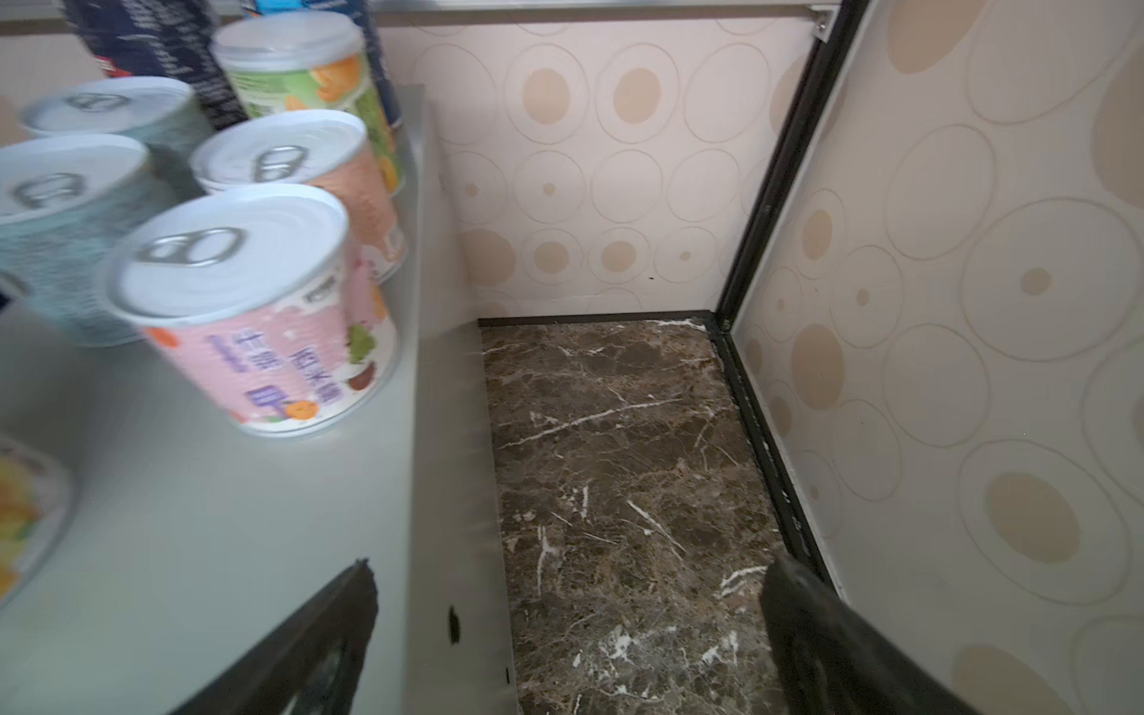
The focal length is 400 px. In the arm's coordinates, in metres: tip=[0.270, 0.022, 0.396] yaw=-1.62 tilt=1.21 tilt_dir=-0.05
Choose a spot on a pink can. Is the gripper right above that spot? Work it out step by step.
Pink can: at (260, 310)
Going straight down, the gripper lands at: (569, 621)
Offset right in the picture: about -0.095 m
Offset up in the picture: about 0.067 m
Picture right, in the arm's axes = (cos(yaw), sin(yaw)) = (cos(-1.62), sin(-1.62)) = (-0.049, -0.999)
Picture up, in the arm's axes = (-sin(yaw), cos(yaw)) = (0.999, -0.049)
Move = offset right * picture right + offset up * picture up = -0.095 * (-0.049, -0.999) + 0.067 * (0.999, -0.049) = (0.072, 0.092) m
Goal = tip + move = (0.270, 0.022) + (0.072, 0.092) = (0.342, 0.114) m
Distance to move = sqrt(0.072^2 + 0.092^2) = 0.117 m
Lined up (within 0.02 m)? 0.117 >= 0.02, so no
